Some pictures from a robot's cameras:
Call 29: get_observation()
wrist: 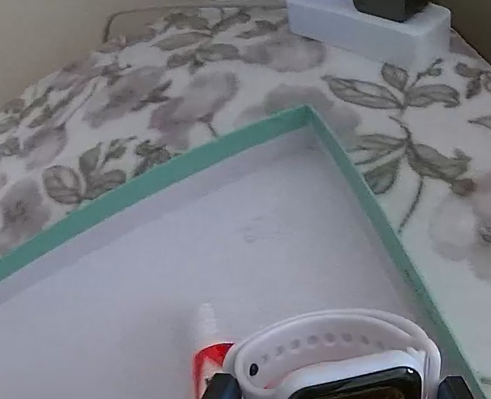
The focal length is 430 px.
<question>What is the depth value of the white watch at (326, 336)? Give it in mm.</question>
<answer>123 mm.</answer>
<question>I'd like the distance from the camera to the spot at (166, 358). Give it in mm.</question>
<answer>182 mm.</answer>
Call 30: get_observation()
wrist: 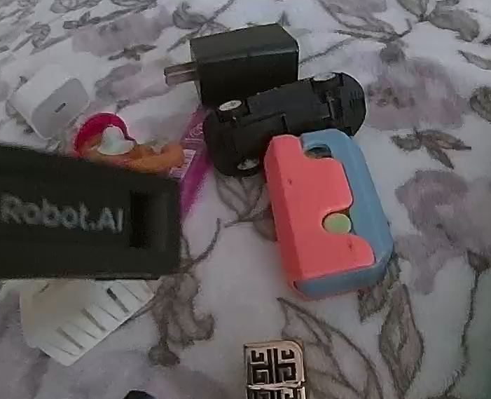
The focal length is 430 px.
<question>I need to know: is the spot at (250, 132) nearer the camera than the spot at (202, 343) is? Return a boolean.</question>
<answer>False</answer>
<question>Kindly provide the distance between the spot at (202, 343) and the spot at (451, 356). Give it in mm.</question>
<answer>92 mm.</answer>
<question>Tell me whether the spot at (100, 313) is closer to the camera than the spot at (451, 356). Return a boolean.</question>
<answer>False</answer>
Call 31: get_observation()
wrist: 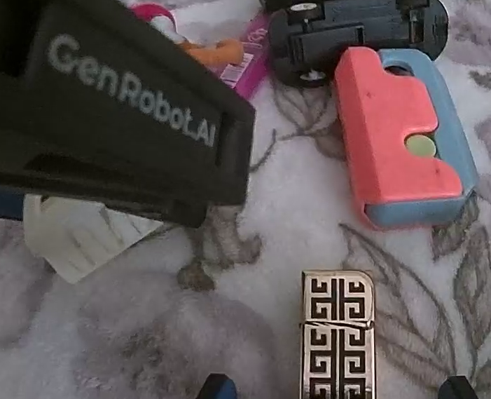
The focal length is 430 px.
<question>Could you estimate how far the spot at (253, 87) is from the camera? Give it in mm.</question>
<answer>169 mm.</answer>
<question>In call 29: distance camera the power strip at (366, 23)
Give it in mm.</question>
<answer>251 mm.</answer>
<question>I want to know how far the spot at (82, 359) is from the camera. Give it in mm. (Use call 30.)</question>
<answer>162 mm.</answer>
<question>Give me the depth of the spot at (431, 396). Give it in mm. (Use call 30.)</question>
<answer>125 mm.</answer>
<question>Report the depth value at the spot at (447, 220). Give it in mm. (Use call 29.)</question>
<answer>180 mm.</answer>
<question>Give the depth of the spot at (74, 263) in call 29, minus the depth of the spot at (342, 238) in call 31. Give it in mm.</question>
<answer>102 mm.</answer>
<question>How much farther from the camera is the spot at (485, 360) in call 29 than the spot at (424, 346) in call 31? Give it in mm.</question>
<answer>26 mm.</answer>
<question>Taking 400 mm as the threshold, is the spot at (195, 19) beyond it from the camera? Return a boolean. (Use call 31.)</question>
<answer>False</answer>
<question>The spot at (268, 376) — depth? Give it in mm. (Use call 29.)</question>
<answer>118 mm.</answer>
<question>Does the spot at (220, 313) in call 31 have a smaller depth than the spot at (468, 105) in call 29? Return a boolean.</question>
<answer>True</answer>
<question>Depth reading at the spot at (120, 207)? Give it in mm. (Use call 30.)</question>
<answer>87 mm.</answer>
